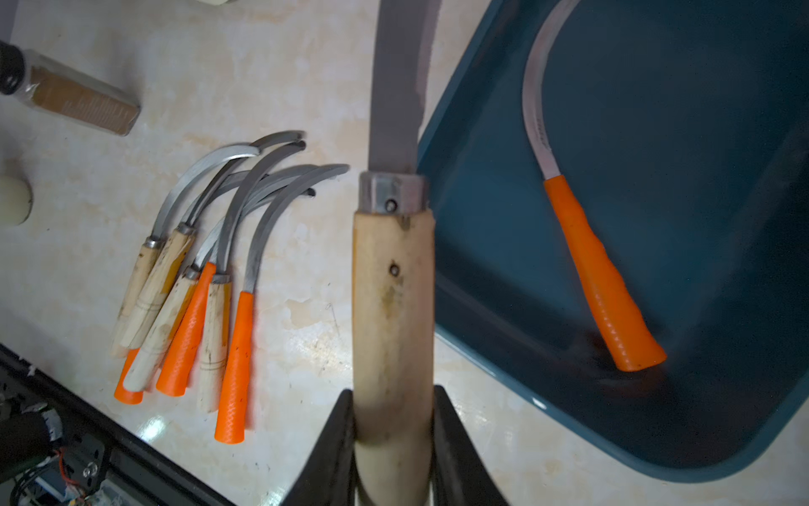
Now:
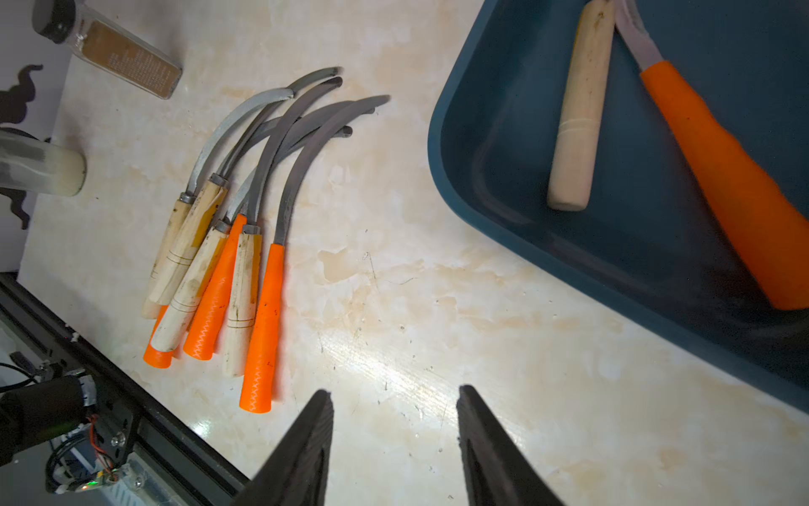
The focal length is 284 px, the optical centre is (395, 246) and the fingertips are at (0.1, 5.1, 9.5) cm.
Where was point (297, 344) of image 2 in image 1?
[267, 380]
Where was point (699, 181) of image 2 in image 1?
[579, 272]
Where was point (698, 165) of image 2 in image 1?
[579, 263]
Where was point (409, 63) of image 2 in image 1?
[365, 138]
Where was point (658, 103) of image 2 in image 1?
[554, 207]
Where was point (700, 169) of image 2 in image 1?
[580, 267]
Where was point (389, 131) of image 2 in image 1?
[349, 198]
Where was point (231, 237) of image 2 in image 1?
[200, 283]
